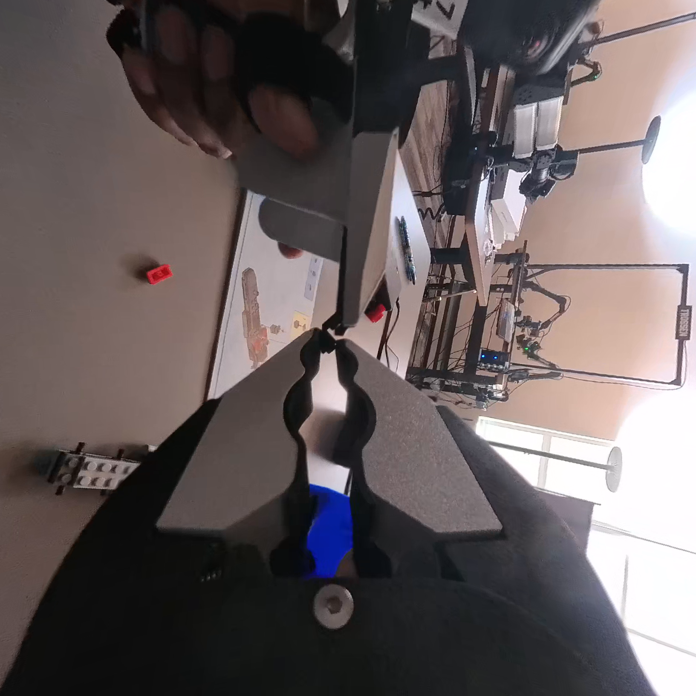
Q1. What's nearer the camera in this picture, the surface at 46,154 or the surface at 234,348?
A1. the surface at 46,154

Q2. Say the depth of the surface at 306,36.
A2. 127 mm

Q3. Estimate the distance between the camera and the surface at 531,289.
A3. 3345 mm

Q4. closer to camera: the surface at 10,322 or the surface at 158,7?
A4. the surface at 158,7

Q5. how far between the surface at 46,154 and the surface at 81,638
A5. 212 mm

